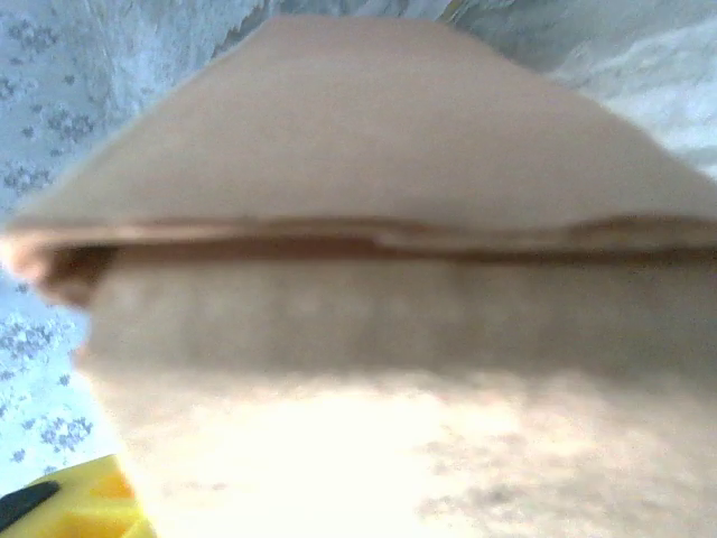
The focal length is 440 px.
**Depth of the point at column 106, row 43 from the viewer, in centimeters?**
36.8 cm

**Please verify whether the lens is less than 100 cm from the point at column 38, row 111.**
yep

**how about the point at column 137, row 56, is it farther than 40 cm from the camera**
nope

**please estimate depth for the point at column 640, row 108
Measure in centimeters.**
7.7 cm

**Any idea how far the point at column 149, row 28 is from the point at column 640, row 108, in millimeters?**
289 mm

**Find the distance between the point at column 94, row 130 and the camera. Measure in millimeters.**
553 mm

